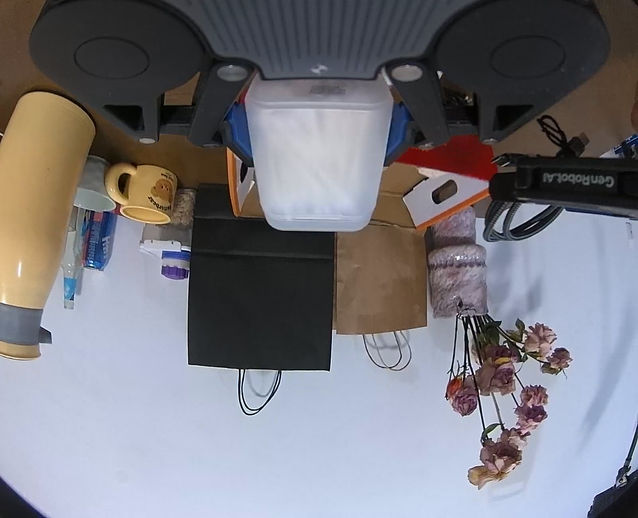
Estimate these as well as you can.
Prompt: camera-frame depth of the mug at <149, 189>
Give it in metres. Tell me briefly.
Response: Maybe 0.419 m.

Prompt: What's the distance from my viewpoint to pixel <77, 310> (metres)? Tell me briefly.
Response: It's roughly 0.520 m from the lens.

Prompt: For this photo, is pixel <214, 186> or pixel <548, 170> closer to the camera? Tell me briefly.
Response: The closer one is pixel <548, 170>.

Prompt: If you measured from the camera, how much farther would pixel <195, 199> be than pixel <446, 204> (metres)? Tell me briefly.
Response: Close to 0.086 m.

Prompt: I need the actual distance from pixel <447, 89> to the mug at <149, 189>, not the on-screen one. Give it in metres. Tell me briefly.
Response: Estimated: 0.441 m.

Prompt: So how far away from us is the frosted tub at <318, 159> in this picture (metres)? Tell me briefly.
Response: Close to 0.114 m.

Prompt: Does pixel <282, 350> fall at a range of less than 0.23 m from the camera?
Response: no

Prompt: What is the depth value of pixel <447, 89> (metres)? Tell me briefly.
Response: Depth: 0.253 m.

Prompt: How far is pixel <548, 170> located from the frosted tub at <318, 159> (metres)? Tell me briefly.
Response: Approximately 0.111 m.

